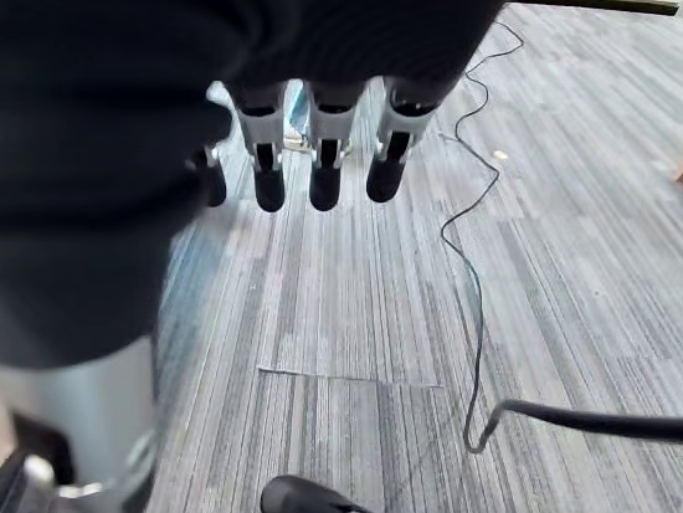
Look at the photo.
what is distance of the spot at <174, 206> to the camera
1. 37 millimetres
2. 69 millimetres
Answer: 2. 69 millimetres
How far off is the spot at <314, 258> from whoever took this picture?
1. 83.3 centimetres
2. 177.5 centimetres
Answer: 1. 83.3 centimetres
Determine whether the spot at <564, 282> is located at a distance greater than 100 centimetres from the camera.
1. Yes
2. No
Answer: 2. No
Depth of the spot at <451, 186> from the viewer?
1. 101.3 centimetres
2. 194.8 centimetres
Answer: 1. 101.3 centimetres
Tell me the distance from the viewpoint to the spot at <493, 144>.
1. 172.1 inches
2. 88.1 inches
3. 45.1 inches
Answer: 3. 45.1 inches
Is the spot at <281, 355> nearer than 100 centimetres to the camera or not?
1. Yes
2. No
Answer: 1. Yes
